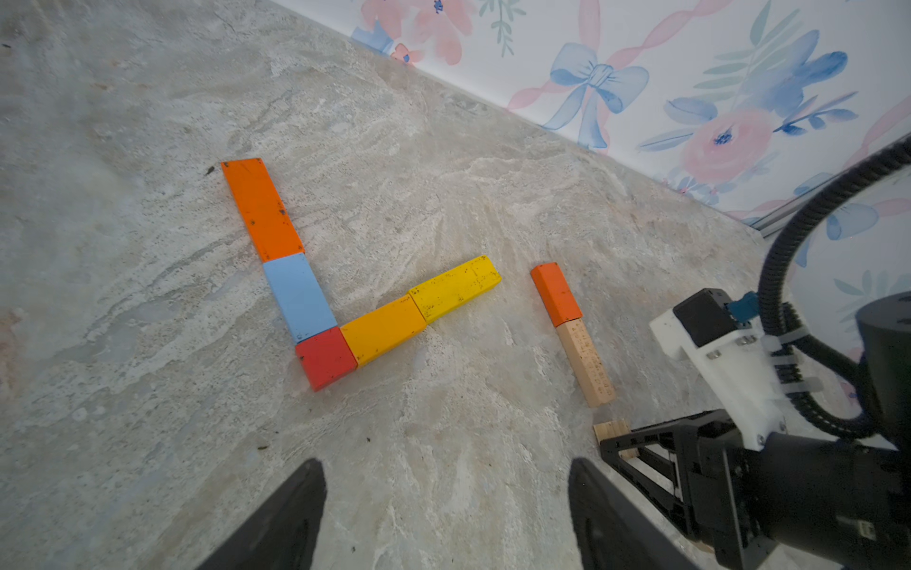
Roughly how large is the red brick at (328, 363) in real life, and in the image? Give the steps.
True span ≈ 3.1 cm
Edges: (315, 336), (336, 379)
Span in the image = √((336 - 315)² + (379 - 336)²) = 48 px
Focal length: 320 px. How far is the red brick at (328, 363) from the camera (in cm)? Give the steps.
Depth = focal length · true span / span in the image = 320 · 3.1 / 48 = 20.7 cm
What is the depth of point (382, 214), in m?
0.297
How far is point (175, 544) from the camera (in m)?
0.161
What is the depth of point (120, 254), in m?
0.205
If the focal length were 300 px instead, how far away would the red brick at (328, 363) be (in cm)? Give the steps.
Depth = focal length · true span / span in the image = 300 · 3.1 / 48 = 19.4 cm
